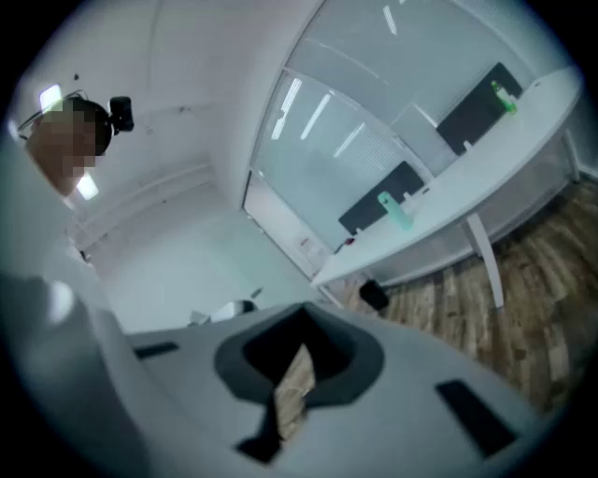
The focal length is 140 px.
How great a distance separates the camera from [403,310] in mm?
1029

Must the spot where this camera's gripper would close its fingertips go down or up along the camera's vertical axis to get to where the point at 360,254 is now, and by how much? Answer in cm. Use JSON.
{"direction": "down", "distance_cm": 7.8}

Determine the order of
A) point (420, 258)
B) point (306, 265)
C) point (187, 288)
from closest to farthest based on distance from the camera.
point (420, 258)
point (187, 288)
point (306, 265)

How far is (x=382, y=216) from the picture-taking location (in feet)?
3.62

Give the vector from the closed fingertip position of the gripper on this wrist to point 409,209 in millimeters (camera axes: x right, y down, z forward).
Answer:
(701, -218, 659)

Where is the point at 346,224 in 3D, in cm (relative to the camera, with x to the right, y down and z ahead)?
(44.7, -10.8, 136.7)

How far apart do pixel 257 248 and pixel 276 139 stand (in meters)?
1.66

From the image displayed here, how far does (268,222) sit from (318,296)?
162.8 centimetres

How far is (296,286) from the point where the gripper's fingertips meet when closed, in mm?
2300

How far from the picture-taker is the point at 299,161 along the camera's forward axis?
53.55 inches

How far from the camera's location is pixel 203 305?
1.57 meters

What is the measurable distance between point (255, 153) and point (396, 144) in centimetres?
160.7

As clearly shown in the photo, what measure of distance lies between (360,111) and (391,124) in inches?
9.98

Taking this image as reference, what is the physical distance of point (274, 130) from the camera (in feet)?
4.36

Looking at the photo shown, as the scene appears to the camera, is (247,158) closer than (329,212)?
No

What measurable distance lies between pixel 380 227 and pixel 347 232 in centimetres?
48.4

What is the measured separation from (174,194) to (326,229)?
2859mm

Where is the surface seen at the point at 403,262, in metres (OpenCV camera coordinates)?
(1.048, 0.285, 1.253)

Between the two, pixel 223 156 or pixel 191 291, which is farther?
pixel 223 156

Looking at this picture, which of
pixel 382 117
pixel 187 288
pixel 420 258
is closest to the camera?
pixel 382 117

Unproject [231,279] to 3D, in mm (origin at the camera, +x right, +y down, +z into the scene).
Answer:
(-1039, 657, 1902)

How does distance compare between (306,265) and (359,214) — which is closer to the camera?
(359,214)

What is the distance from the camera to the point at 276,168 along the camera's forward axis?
1590 millimetres

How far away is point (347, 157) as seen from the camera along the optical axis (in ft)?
3.52

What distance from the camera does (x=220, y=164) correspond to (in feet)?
7.24

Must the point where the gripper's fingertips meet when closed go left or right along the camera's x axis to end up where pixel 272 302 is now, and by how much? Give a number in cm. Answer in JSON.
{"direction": "left", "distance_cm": 43.3}

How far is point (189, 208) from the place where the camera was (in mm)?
2146
